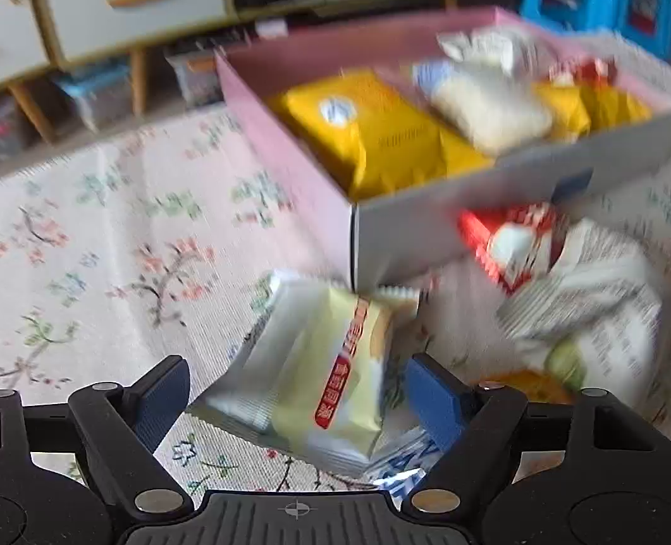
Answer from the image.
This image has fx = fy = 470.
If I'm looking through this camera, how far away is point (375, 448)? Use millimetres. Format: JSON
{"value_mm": 142}

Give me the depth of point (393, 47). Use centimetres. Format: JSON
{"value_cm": 33.1}

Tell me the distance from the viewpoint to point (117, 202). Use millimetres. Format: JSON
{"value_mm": 251}

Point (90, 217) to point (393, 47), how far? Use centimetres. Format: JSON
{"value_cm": 25.0}

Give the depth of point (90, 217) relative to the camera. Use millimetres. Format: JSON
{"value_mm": 243}

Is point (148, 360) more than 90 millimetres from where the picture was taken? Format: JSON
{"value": true}

